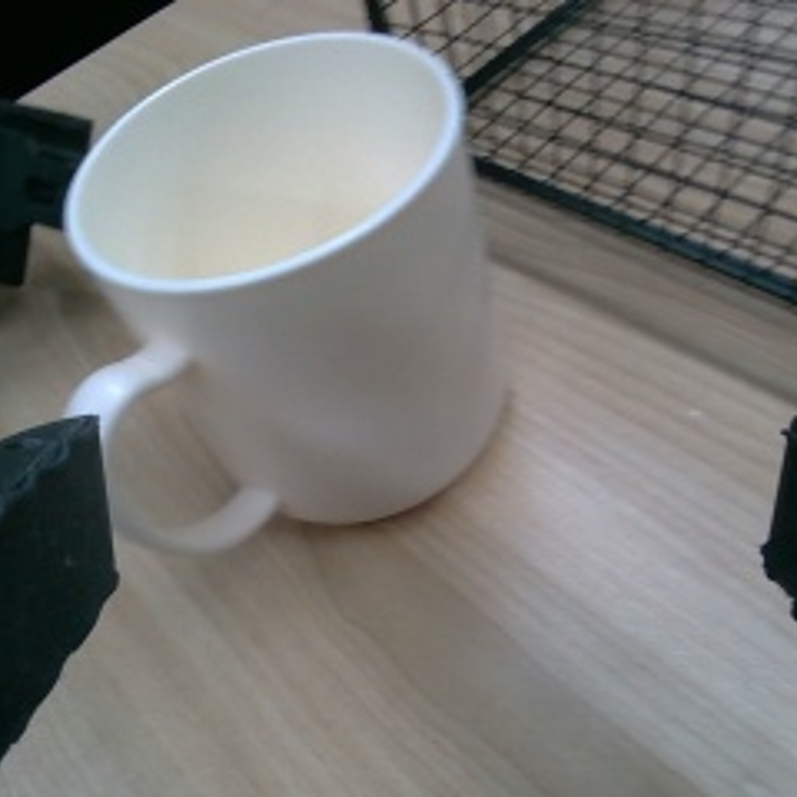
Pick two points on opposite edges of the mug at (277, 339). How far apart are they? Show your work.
Actual span ≈ 11.2 cm
Edges: (236, 52), (303, 518)
Apparent span = √((303 − 236)² + (518 − 52)²) = 471 px
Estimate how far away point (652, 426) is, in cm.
18.6
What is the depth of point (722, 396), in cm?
18.7
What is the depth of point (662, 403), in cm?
18.9
